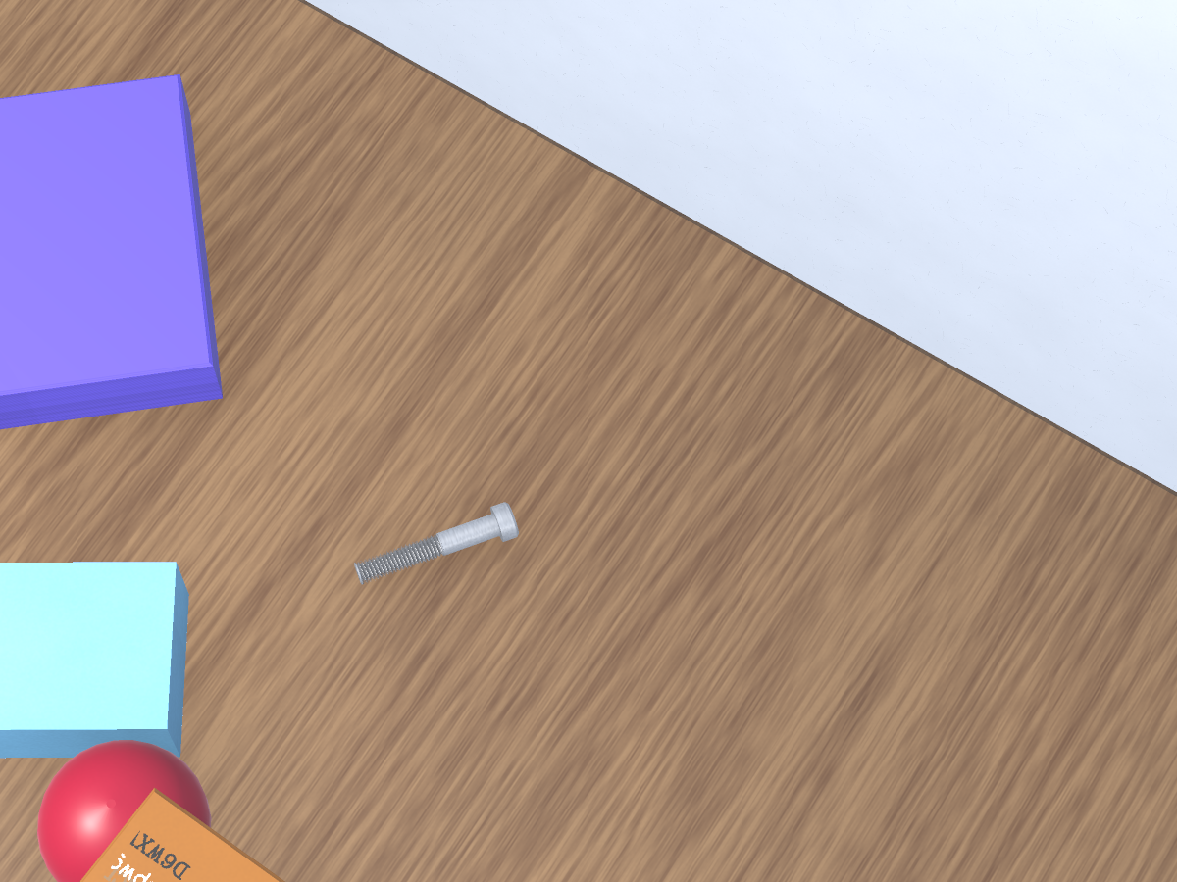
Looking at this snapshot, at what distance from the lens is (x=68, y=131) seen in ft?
2.305

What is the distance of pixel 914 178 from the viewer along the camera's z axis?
3.738ft

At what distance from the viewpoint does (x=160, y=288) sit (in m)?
0.685

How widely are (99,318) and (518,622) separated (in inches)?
5.09

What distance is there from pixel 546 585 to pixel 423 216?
10.8 centimetres

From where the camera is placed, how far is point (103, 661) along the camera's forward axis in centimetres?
64.6

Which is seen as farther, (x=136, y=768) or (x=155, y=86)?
(x=155, y=86)

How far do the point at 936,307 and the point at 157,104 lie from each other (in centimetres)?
58.5

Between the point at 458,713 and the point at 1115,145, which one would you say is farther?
the point at 1115,145

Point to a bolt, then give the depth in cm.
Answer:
(443,543), 67.5 cm

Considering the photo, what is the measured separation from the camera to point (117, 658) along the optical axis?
2.120ft

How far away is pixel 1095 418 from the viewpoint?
48.30 inches

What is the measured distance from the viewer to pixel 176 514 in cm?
68.6

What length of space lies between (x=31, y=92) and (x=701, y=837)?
0.885ft

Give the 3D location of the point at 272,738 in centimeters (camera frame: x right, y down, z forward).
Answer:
(-7.7, 7.2, 66.3)

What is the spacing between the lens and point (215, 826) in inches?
25.79

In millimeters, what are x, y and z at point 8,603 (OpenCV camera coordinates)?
(-138, 39, 651)

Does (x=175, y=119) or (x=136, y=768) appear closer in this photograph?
(x=136, y=768)
